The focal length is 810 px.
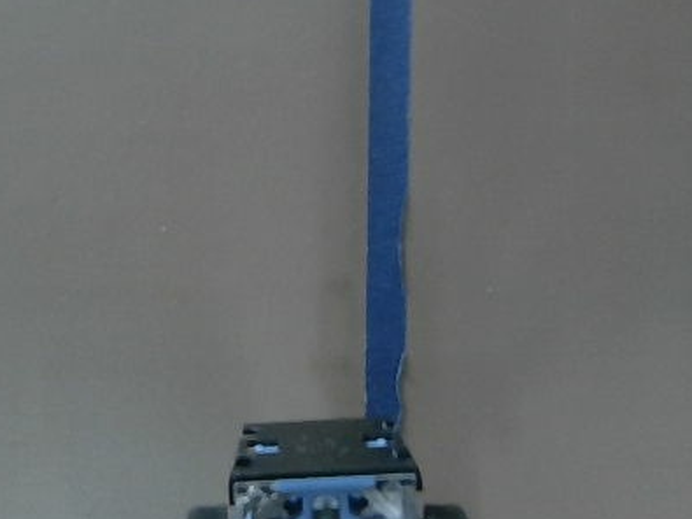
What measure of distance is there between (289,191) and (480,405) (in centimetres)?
7.1

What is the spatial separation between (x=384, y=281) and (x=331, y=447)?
0.188 feet

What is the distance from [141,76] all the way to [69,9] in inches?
0.98

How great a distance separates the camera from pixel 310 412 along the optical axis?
0.205m

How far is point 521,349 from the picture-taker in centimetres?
20.4

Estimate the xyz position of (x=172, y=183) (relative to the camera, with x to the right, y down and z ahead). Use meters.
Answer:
(-0.043, -0.019, 0.201)

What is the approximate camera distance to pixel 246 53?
19.9 centimetres

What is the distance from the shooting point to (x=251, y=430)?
0.168 m

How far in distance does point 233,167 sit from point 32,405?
0.267 feet

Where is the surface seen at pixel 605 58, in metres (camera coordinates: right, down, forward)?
(0.061, -0.047, 0.199)

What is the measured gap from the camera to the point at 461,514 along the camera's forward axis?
0.153 m

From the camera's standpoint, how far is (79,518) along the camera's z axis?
0.678 feet

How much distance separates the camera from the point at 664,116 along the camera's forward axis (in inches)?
7.88

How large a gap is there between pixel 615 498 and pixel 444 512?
0.071 meters

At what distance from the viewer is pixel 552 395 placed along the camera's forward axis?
20.4 cm

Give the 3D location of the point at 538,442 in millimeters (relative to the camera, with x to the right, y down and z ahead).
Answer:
(47, 45, 205)

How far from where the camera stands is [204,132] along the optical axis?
0.201 m

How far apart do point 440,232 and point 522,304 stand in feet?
0.087
